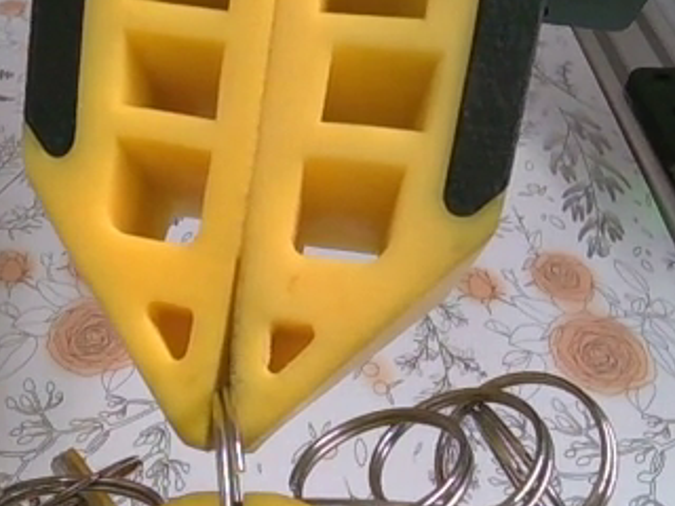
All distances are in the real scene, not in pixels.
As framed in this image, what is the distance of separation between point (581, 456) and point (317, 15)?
266 millimetres

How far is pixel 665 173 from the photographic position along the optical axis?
431 millimetres

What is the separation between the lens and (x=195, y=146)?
8.3 cm

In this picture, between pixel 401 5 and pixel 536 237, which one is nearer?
pixel 401 5

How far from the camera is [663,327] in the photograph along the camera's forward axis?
0.361 meters

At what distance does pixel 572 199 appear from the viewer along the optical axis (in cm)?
41.1

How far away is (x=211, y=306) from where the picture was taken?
8.6 cm

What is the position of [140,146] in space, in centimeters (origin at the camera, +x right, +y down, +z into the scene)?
(-2.1, -1.1, 8.6)

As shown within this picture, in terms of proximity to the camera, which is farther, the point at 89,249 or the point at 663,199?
the point at 663,199

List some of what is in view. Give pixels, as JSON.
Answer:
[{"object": "brassy key", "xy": [83, 469]}]

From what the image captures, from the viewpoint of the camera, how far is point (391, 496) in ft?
0.960

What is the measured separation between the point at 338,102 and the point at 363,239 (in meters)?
0.019

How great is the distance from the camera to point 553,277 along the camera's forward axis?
0.374 m

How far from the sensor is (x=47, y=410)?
0.980 feet

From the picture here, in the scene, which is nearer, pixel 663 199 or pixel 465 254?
pixel 465 254

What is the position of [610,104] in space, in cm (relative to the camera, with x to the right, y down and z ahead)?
(14.7, -8.1, 47.0)
